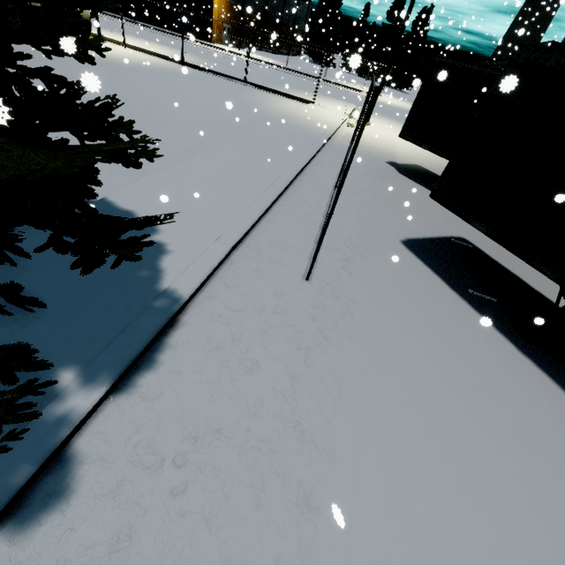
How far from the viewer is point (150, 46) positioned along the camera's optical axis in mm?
23922

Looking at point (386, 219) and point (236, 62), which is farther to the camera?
point (236, 62)

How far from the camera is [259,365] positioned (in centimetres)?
376

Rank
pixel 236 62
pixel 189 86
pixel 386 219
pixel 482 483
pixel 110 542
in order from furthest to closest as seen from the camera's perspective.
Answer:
1. pixel 236 62
2. pixel 189 86
3. pixel 386 219
4. pixel 482 483
5. pixel 110 542

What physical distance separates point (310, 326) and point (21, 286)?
3774 mm

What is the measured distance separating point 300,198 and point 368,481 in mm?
6733

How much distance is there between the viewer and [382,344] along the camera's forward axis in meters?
4.68

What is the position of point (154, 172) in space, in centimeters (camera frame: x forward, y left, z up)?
(727, 328, 283)

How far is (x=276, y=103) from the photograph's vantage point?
17.9 m

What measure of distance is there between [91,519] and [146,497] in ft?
1.38

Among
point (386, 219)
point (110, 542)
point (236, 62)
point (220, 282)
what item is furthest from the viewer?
point (236, 62)

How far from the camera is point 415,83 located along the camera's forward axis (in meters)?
4.82

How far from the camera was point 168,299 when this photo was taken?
13.2 feet

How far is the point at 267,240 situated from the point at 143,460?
434 cm

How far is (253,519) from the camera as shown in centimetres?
257

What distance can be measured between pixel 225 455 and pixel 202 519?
1.75ft

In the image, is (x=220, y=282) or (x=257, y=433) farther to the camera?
(x=220, y=282)

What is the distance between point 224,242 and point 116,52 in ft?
74.2

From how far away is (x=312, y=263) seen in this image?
5.03 m

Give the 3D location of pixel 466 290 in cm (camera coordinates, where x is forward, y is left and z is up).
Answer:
(653, -426, -17)

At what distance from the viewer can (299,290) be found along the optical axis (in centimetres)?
505

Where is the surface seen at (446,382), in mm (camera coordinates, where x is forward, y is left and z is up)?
(4375, -2536, -1552)

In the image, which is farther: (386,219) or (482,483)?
(386,219)
